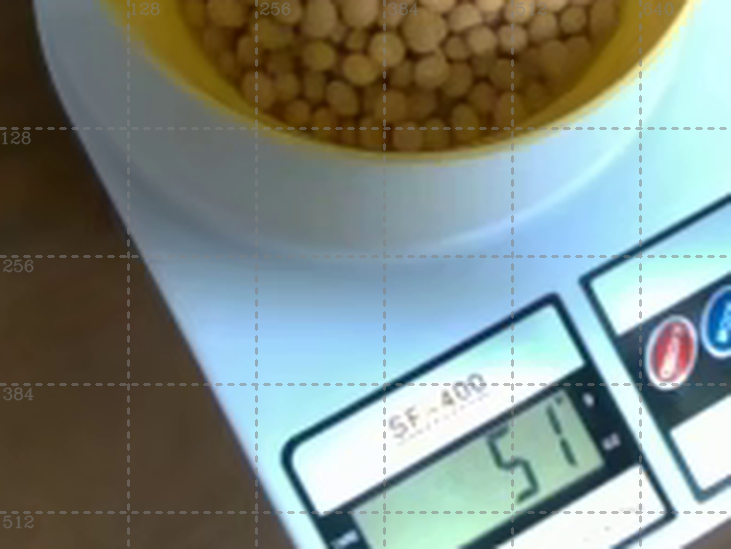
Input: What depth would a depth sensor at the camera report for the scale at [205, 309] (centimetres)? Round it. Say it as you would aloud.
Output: Twenty-six centimetres.
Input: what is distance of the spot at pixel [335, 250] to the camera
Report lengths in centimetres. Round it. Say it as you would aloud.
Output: Twenty-four centimetres.
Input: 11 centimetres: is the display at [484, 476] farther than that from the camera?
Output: Yes.
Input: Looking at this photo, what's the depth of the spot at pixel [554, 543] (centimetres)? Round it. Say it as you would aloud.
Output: Twenty-five centimetres.
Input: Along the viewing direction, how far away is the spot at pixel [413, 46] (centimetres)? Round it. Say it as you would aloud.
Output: Twenty-three centimetres.
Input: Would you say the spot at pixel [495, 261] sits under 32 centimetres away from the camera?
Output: Yes.
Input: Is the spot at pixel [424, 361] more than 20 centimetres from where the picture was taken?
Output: Yes.
